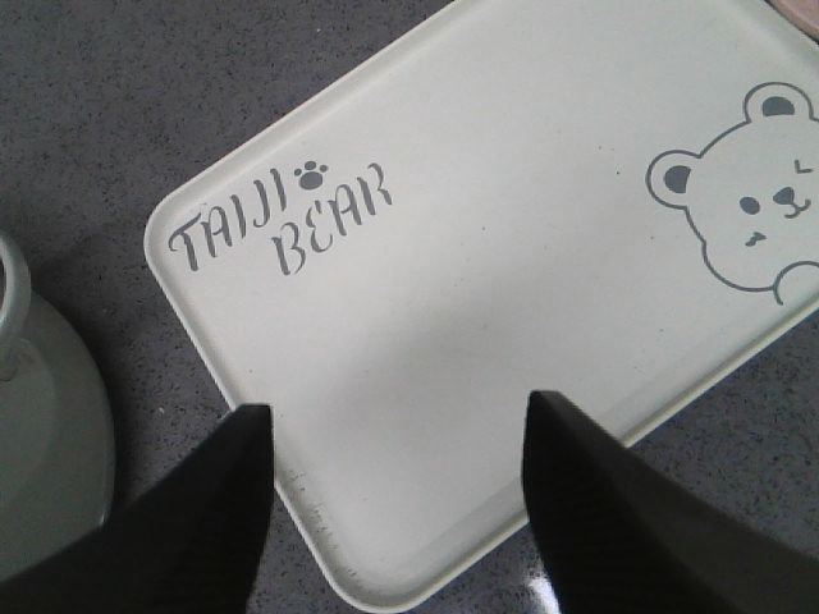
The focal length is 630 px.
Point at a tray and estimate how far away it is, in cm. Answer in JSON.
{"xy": [512, 257], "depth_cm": 34.9}
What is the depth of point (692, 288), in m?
0.330
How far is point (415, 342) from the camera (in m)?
0.343
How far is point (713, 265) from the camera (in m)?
0.332
